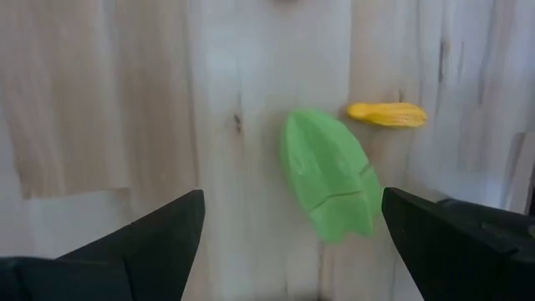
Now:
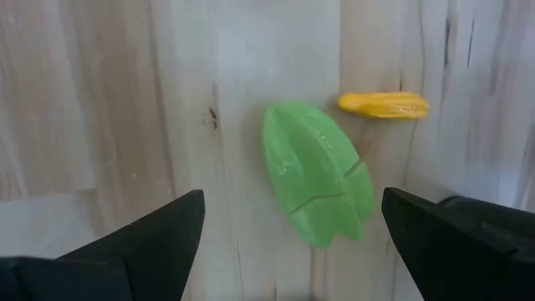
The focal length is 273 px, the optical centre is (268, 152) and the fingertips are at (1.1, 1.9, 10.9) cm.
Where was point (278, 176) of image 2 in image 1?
[297, 176]
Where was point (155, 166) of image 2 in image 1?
[182, 167]
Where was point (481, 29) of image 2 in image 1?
[470, 50]
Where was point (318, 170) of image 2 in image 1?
[334, 171]
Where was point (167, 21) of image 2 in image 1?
[200, 32]
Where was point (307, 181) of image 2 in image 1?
[324, 180]
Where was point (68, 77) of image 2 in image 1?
[109, 84]
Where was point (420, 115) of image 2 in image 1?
[418, 124]
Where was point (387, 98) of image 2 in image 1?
[391, 108]
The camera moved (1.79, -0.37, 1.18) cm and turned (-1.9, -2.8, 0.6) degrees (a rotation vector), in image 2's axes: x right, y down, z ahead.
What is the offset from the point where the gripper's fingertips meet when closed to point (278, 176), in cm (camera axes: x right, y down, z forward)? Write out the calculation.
In image 1: (297, 176)
Lens distortion: small
Without the rotation = (297, 176) rotated by (1.9, 2.8, -0.6) degrees = (311, 167)
Disparity in x = 311 - 278 = 33 px
Pixels from centre = 311 - 268 = 43 px
Depth = (focal length * move right - pixels from centre * move ahead) / disparity = (273 * 1.79 - 43 * 1.18) / 33 = (488.67 - 50.74) / 33 = 437.93 / 33 = 13.3 cm
Right of the camera = (x - centre x) * depth / focal length = (278 - 268) * 13.3 / 273 = 0.5 cm
Down from the camera = (y - centre y) * depth / focal length = (176 - 152) * 13.3 / 273 = 1.2 cm
From the fingertips = (right, down, depth) - fingertips = (0.5, 1.2, 13.3) - (1.1, 1.9, 10.9) = (-0.6, -0.7, 2.4) cm
Between the fingers? no
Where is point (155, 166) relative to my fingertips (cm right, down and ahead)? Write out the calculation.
In image 1: (182, 167)
Lens distortion: small
Without the rotation = (182, 167) rotated by (1.9, 2.8, -0.6) degrees = (197, 159)
Disparity in x = 197 - 155 = 42 px
Pixels from centre = 197 - 268 = -71 px
Depth = (focal length * move right - pixels from centre * move ahead) / disparity = (273 * 1.79 - (-71) * 1.18) / 42 = (488.67 - (-83.78)) / 42 = 572.45 / 42 = 13.6 cm
Right of the camera = (x - centre x) * depth / focal length = (155 - 268) * 13.6 / 273 = -5.6 cm
Down from the camera = (y - centre y) * depth / focal length = (166 - 152) * 13.6 / 273 = 0.7 cm
From the fingertips = (right, down, depth) - fingertips = (-5.6, 0.7, 13.6) - (1.1, 1.9, 10.9) = (-6.7, -1.2, 2.7) cm
Between the fingers? no
